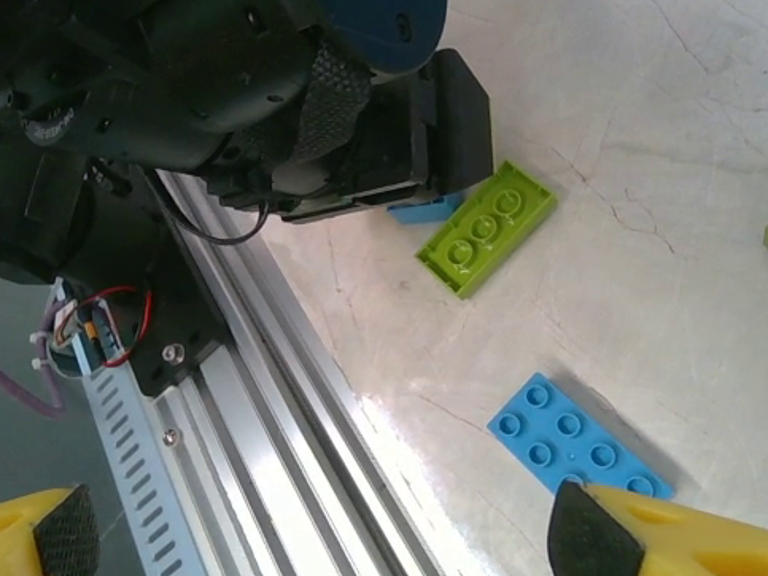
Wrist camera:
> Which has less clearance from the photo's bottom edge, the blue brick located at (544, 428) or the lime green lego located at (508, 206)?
the blue brick
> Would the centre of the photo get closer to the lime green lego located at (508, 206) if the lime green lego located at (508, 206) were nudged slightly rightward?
no
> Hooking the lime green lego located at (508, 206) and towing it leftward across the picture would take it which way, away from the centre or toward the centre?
toward the centre
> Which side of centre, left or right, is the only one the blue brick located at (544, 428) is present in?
right
